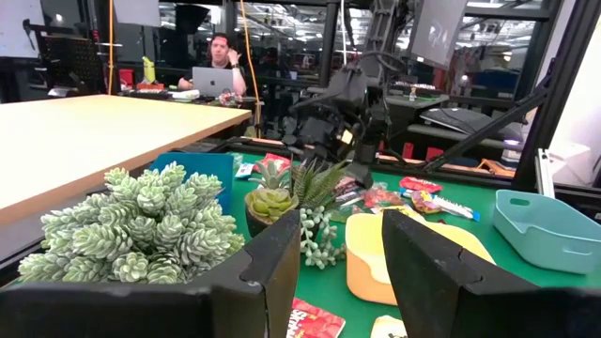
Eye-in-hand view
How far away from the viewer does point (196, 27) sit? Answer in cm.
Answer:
Roughly 331.7 centimetres
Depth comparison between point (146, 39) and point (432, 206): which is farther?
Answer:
Point (146, 39)
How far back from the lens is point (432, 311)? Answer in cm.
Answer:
Roughly 6.9 centimetres
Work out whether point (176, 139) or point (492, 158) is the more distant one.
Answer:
Point (492, 158)
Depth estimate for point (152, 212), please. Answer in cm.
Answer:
Roughly 22.9 centimetres
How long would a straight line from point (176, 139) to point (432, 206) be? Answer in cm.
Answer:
Roughly 63.5 centimetres
